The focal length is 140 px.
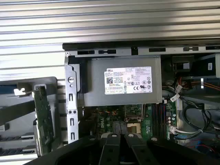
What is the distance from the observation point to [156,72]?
0.224 m

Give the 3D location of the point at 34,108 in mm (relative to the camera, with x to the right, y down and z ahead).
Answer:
(-206, 68, 367)

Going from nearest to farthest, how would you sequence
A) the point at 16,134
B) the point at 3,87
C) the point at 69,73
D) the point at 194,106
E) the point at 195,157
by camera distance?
1. the point at 195,157
2. the point at 69,73
3. the point at 3,87
4. the point at 194,106
5. the point at 16,134

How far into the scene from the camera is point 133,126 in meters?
0.368

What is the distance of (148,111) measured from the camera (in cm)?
36.9

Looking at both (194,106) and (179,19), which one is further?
(179,19)

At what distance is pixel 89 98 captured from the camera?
0.726 feet

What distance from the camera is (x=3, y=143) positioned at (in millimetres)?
370

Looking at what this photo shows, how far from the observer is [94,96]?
0.727ft

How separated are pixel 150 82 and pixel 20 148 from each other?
15.27 inches

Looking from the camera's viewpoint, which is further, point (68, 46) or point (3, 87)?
point (3, 87)

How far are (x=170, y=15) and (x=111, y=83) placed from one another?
29.2 centimetres

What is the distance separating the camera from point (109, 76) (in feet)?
0.728

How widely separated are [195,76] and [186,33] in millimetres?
158

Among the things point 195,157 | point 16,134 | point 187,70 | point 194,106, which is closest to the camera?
point 195,157

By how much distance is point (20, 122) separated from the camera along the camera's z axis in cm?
36.9

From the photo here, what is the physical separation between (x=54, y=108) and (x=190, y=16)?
1.487ft

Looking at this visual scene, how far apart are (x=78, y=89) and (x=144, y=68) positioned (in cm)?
11.1

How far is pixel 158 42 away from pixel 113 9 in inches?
8.77

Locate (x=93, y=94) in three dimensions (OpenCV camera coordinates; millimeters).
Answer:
(-27, 17, 222)

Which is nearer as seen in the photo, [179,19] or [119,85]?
[119,85]

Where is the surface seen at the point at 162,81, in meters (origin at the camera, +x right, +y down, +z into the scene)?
(0.146, -0.006, 0.377)

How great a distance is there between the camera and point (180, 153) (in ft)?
0.283
